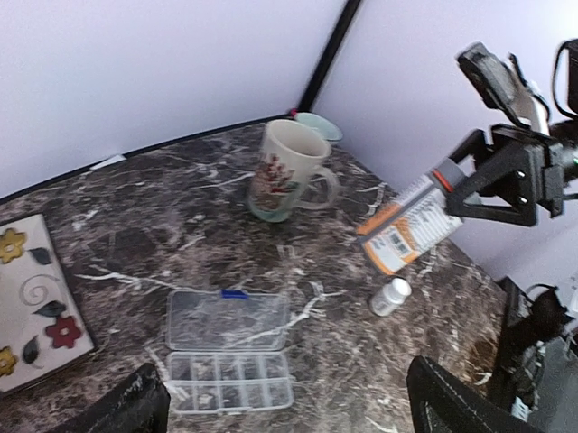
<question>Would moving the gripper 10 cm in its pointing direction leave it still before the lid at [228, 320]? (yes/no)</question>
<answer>yes</answer>
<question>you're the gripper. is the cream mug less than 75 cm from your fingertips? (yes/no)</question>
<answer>yes</answer>
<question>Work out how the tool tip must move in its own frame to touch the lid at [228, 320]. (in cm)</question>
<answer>It's 6.7 cm left, 16.5 cm down and 20.6 cm forward.</answer>
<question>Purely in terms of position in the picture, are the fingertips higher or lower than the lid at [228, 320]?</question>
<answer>In the picture, the fingertips appear lower than the lid at [228, 320].</answer>
